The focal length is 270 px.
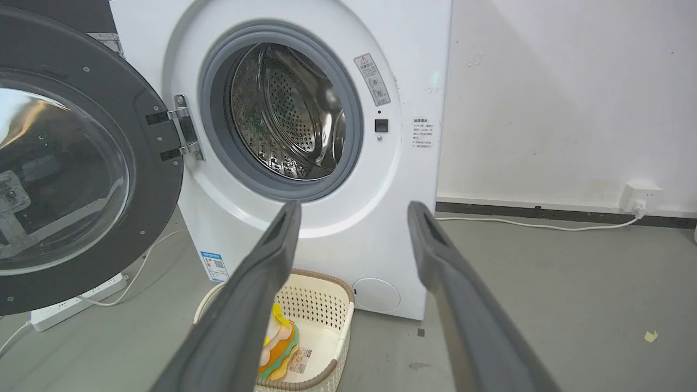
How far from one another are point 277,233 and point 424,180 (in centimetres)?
39.4

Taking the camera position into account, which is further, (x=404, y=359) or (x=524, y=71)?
(x=524, y=71)

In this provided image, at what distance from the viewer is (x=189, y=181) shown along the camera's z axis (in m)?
0.619

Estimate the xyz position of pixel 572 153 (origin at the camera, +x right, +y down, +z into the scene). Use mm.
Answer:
(742, -126, 850)

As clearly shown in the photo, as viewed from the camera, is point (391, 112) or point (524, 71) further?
point (524, 71)

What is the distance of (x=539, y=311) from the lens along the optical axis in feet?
2.120

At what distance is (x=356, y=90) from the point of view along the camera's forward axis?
44.1 cm

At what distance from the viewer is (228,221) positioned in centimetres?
63.8

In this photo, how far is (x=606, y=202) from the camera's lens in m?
0.887

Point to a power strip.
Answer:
(75, 301)

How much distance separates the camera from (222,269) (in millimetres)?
734

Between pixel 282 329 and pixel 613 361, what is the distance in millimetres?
697

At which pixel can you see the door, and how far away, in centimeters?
(71, 173), 41.4 centimeters

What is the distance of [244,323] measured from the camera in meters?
0.065

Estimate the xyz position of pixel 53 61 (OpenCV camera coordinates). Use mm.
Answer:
(-441, -198, 377)

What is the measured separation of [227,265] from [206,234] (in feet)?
0.336

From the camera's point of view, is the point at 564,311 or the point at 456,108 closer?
the point at 564,311

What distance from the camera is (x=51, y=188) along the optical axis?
0.399m

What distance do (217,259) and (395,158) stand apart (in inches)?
22.02
